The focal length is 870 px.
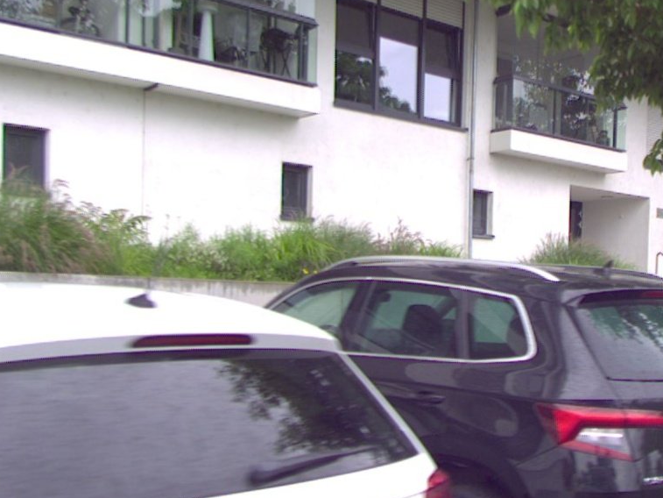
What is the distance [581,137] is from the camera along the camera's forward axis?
16.9m

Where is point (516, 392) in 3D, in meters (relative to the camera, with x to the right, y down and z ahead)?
(0.77, 0.57, 3.55)

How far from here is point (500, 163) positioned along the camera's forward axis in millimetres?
16386

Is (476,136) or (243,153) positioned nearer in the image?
(243,153)

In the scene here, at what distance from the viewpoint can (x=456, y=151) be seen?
15784mm

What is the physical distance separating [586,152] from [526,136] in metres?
1.70

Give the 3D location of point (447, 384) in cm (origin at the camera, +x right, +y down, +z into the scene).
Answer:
(51, 57, 374)

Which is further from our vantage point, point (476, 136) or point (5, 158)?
point (476, 136)

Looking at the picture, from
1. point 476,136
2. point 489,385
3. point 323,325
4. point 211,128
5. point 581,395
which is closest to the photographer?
point 323,325

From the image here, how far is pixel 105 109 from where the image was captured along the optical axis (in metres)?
12.3

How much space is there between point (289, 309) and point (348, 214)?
11.6 metres

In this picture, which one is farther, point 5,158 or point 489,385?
point 5,158

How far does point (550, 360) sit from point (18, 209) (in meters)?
7.24

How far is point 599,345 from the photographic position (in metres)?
3.39

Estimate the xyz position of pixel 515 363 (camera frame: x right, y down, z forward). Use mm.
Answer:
(776, 462, 3575)

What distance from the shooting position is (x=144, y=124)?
12621mm

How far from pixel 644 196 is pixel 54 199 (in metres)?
13.8

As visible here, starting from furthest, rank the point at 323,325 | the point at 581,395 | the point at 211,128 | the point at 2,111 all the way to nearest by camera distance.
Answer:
1. the point at 211,128
2. the point at 2,111
3. the point at 581,395
4. the point at 323,325

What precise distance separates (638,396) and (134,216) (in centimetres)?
909

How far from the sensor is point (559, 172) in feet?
56.6

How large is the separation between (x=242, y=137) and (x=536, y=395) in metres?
10.4

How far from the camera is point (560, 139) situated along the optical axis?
54.2 ft

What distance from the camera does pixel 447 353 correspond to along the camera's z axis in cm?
390
